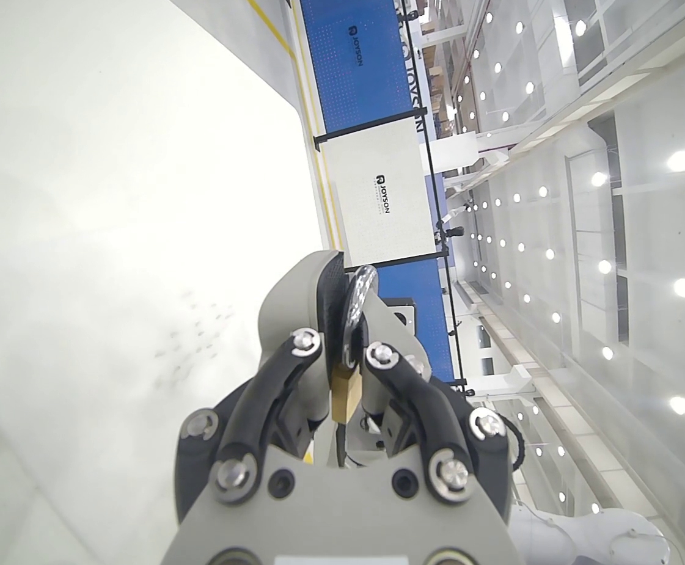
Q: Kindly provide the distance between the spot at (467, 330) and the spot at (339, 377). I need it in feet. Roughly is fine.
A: 22 ft.
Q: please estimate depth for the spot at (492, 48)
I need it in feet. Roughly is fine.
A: 16 ft.
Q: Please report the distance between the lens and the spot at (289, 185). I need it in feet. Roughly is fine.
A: 2 ft.
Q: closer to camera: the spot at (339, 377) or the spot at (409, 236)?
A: The spot at (339, 377).
